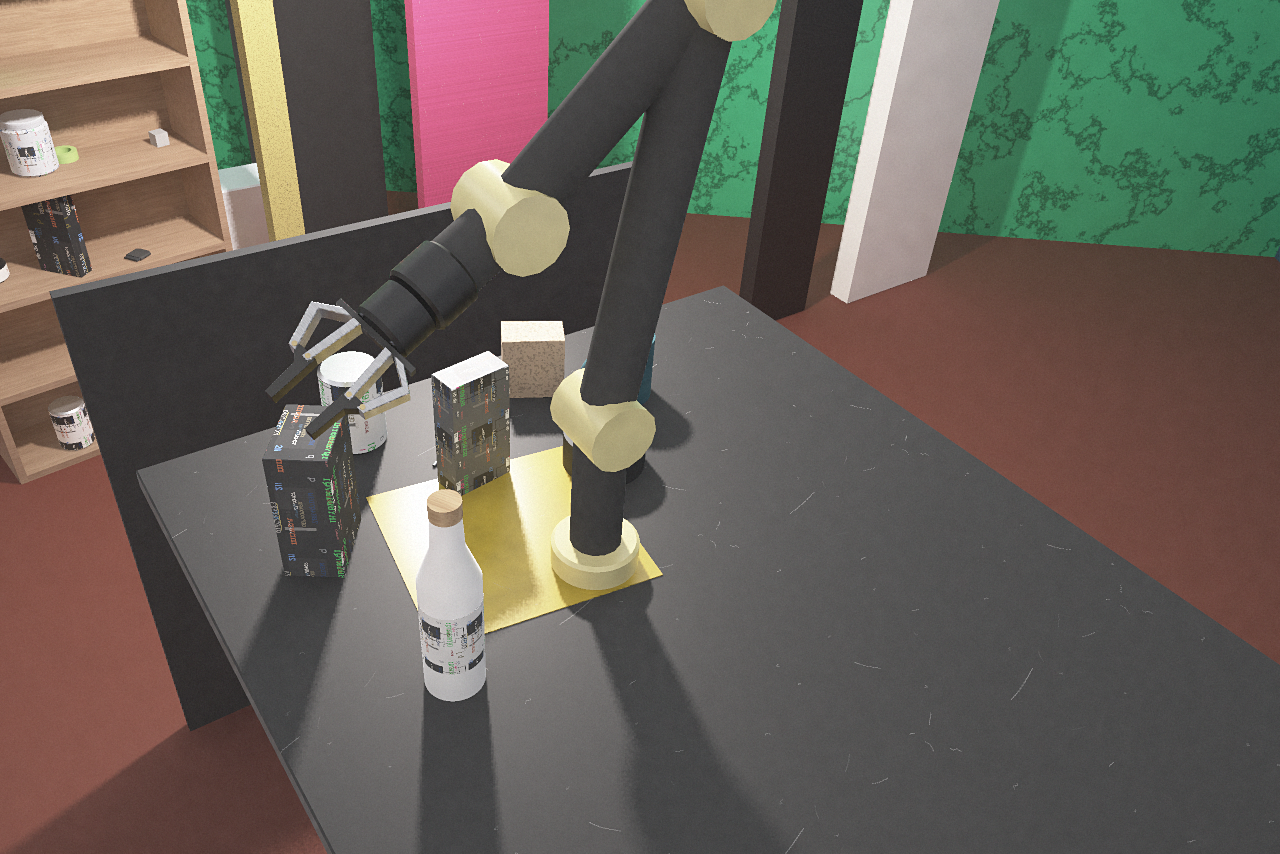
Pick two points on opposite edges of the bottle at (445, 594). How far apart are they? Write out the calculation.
Actual size ≈ 5.7 cm
Edge pixels: (417, 596), (482, 593)
Size in the image = √((482 − 417)² + (596 − 593)²) = 65 px
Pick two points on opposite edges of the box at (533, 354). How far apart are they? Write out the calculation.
Actual size ≈ 10.3 cm
Edge pixels: (533, 321), (533, 397)
Size in the image = 397 − 321 = 76 px
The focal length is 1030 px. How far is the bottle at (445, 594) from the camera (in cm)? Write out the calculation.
Depth = focal length × actual size / size in the image = 1030 × 5.7 / 65 = 90.3 cm
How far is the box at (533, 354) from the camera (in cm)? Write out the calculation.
Depth = focal length × actual size / size in the image = 1030 × 10.3 / 76 = 139.6 cm
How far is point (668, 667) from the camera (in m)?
1.040
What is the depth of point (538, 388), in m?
1.386
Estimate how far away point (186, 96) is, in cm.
219.8
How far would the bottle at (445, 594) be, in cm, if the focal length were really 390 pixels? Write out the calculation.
Depth = focal length × actual size / size in the image = 390 × 5.7 / 65 = 34.2 cm
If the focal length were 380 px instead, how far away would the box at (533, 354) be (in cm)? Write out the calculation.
Depth = focal length × actual size / size in the image = 380 × 10.3 / 76 = 51.5 cm
